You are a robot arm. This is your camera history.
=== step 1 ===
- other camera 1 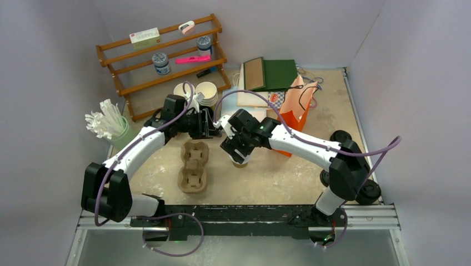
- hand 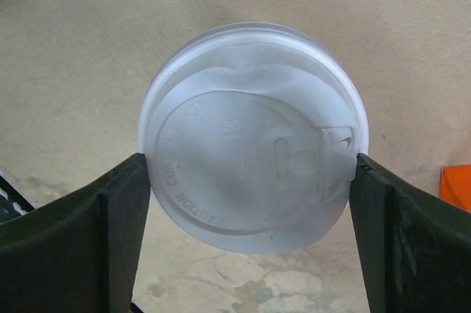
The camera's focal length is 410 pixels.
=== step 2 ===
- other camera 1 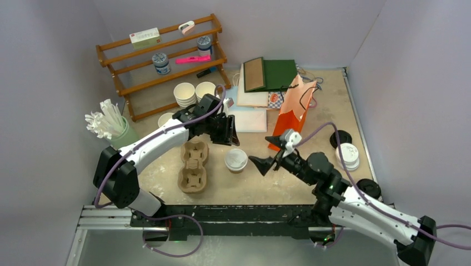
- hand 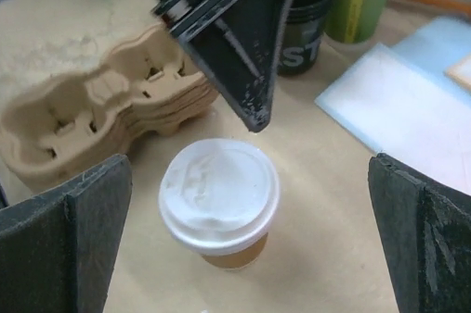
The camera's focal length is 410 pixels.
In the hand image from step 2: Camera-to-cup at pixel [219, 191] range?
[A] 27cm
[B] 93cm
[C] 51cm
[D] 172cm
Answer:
A
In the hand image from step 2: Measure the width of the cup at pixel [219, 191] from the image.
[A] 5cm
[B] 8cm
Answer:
B
